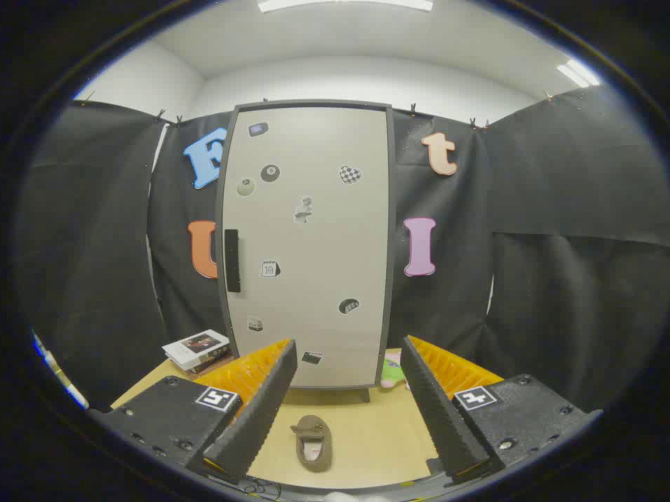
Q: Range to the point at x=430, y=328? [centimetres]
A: About 108.3 centimetres.
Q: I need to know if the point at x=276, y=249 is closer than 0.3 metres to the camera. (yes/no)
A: No.
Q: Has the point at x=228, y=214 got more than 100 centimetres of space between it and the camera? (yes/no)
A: No.
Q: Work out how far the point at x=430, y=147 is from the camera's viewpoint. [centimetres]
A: About 101.9 centimetres.
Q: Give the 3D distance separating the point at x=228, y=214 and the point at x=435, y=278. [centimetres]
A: About 98.6 centimetres.
